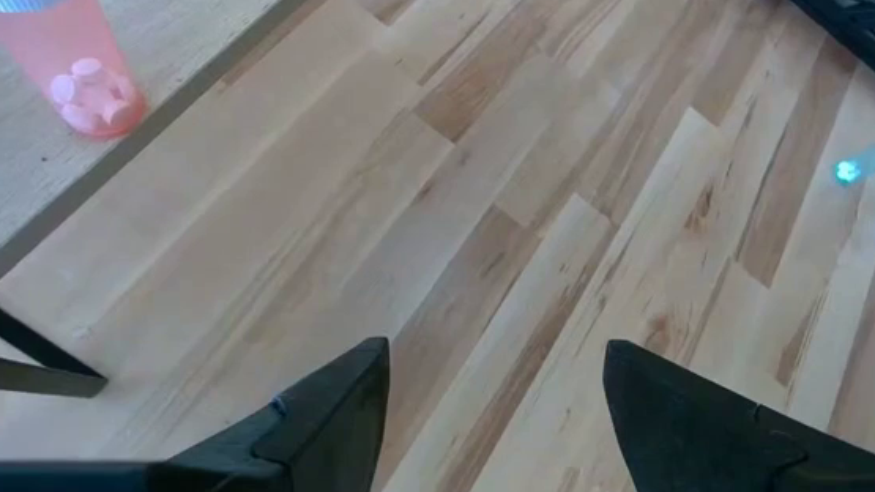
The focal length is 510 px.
- What lateral and vertical jog brings the TCP onto the line toward the pink-filled bottle near [44, 21]? (Unit: millimeters) Positive means right and down.
= [-102, -70]
- The pink-filled bottle near [44, 21] — how far ahead of the fingertips along the approach axis? (Unit: millimeters)
= 27
